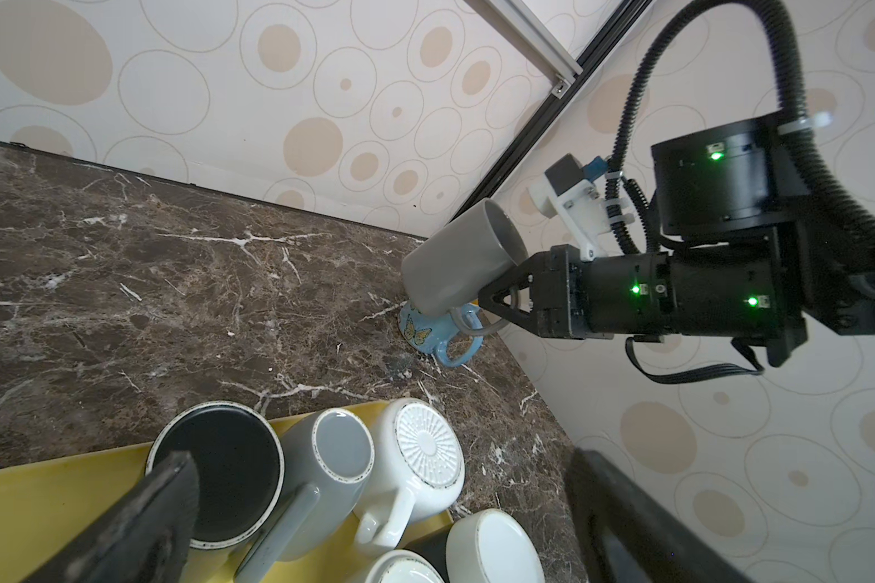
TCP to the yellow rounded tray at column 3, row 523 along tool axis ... 8 centimeters.
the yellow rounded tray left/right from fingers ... Left by 23 centimeters.
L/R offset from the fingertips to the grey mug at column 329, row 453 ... Left by 4 centimeters.
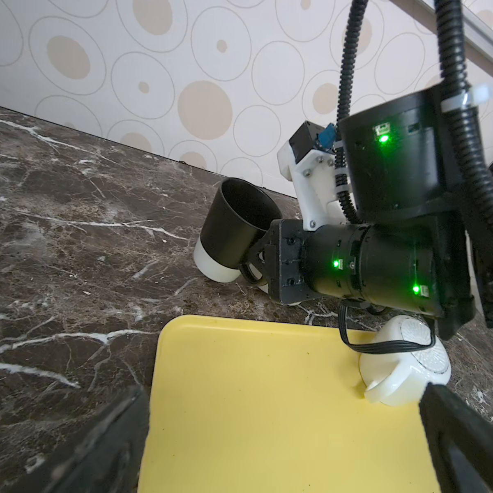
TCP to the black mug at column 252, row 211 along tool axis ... 29 centimeters.
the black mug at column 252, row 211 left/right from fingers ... Left by 4 centimeters.
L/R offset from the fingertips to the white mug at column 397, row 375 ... Right by 13 centimeters.
